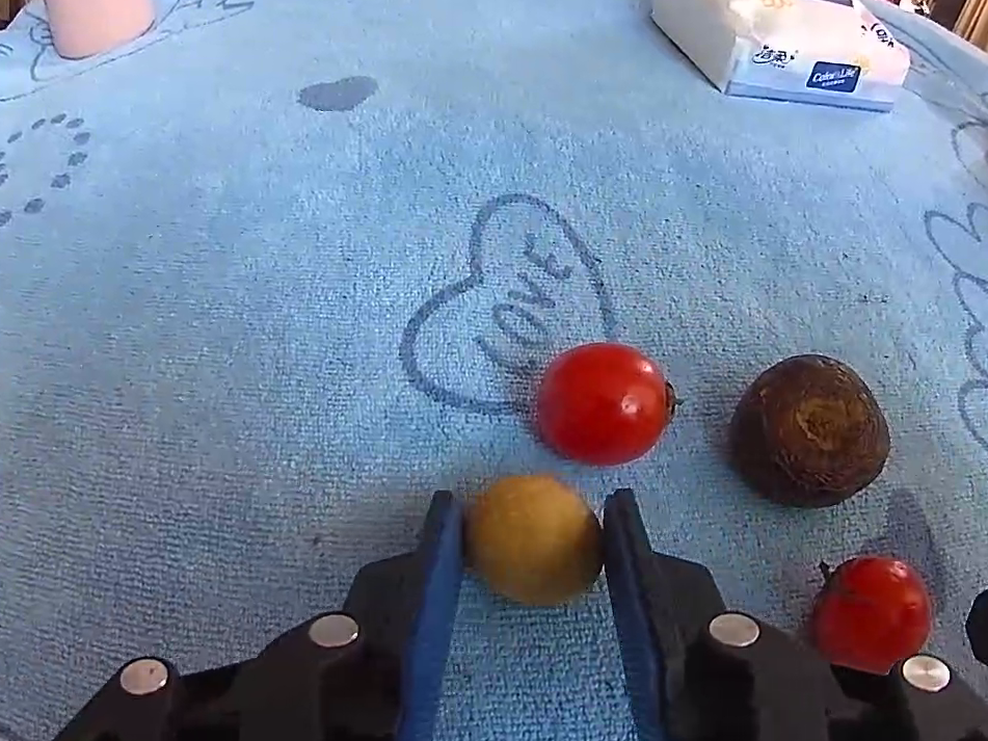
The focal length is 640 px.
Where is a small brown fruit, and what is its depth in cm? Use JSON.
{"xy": [807, 431], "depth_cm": 14.0}
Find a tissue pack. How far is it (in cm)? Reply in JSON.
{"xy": [778, 28], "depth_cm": 26.2}
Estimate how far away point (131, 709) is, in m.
0.057
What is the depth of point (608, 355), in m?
0.140
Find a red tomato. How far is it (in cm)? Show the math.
Position in the image: (605, 403)
Endpoints: (540, 382), (666, 424)
Size in the image = √((666 - 540)² + (424 - 382)²) = 133 px
Real size ≈ 2.9 cm
Distance = focal length × real size / size in the image = 640 × 2.9 / 133 = 14.0 cm
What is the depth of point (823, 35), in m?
0.270
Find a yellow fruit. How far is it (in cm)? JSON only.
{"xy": [530, 534], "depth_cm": 11.5}
